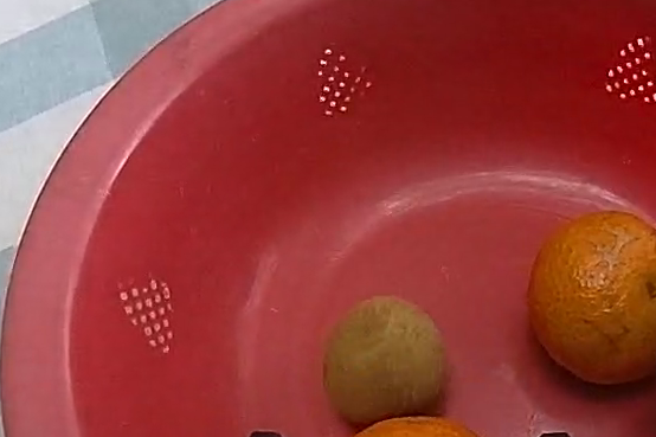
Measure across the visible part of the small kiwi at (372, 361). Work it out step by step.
Physical size ~ 2.7 cm
Edge pixels: (322, 372), (445, 347)
Size in the image = sqrt((445 - 322)**2 + (372 - 347)**2) = 126 px
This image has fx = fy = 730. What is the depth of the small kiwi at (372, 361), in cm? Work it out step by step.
Distance = focal length * physical size / size in the image = 730 * 2.7 / 126 = 15.6 cm
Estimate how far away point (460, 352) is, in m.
0.178
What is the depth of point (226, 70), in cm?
16.7
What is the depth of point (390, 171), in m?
0.199
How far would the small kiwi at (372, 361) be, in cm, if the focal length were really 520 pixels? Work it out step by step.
Distance = focal length * physical size / size in the image = 520 * 2.7 / 126 = 11.1 cm
